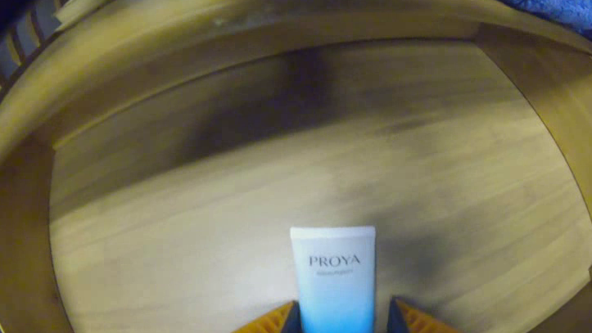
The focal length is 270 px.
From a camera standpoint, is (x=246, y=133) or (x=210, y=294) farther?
(x=246, y=133)

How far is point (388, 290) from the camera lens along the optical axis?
13.1cm

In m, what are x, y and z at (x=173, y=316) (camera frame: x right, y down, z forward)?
(-0.092, 0.110, 0.144)

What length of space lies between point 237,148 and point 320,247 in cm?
10.8

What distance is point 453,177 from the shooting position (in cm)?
15.4

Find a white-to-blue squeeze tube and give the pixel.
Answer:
(336, 273)

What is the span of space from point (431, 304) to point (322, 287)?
7.6 cm

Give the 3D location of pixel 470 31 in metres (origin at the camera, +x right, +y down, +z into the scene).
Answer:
(0.169, -0.179, 0.207)

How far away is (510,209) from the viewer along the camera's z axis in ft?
0.449

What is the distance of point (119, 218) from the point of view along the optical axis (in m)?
0.179

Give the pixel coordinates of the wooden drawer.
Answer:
[12, 263]

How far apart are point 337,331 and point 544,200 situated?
0.595 ft

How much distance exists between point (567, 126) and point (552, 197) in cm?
8.1

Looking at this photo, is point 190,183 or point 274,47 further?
point 274,47

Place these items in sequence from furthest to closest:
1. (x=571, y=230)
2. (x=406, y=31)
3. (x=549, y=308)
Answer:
(x=406, y=31)
(x=571, y=230)
(x=549, y=308)

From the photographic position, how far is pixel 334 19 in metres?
0.192

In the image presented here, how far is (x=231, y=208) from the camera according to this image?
16.8 centimetres

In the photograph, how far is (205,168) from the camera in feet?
0.602

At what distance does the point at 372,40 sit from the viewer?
221 millimetres
